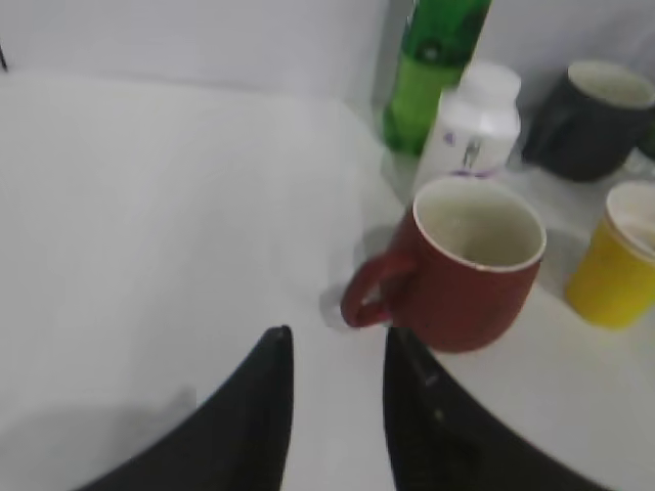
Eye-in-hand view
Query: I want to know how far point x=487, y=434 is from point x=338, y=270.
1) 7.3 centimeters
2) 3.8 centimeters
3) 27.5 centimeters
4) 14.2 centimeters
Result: 3) 27.5 centimeters
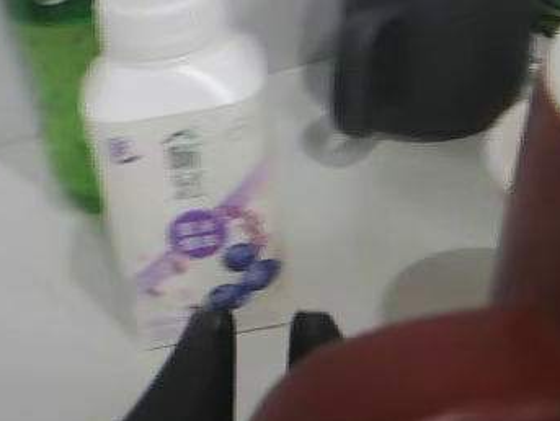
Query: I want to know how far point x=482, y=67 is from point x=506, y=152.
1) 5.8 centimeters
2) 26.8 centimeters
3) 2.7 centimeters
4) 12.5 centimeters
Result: 4) 12.5 centimeters
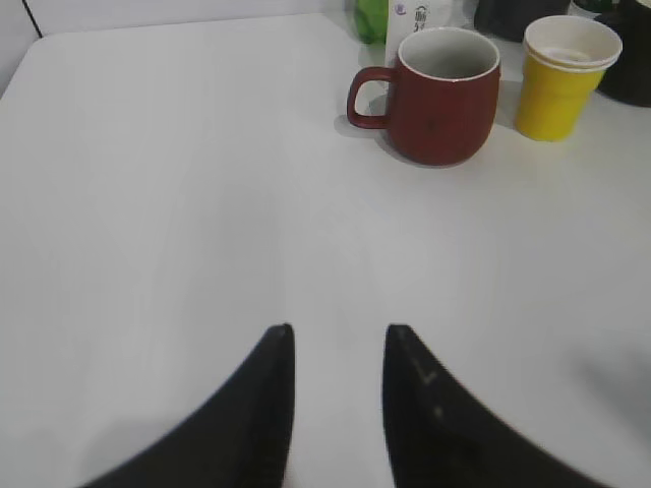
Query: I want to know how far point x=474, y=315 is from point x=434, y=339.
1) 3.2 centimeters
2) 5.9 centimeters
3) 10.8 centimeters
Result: 1) 3.2 centimeters
